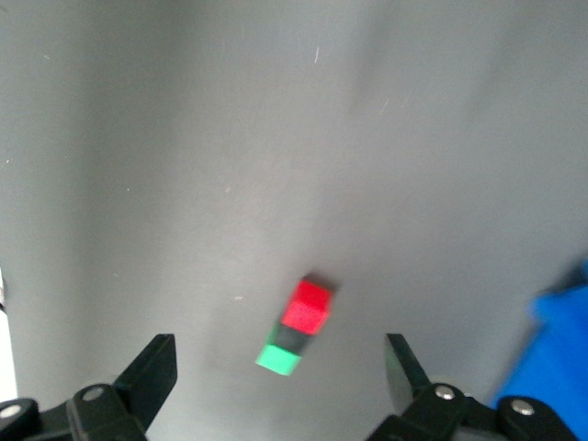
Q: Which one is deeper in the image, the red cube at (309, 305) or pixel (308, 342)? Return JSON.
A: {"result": "pixel (308, 342)"}
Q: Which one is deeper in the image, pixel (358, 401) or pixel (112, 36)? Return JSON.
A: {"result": "pixel (358, 401)"}
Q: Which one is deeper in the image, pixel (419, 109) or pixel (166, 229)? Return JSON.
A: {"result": "pixel (166, 229)"}
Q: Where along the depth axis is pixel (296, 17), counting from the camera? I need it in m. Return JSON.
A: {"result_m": 0.285}
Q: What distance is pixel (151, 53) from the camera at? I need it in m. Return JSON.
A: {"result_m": 0.309}
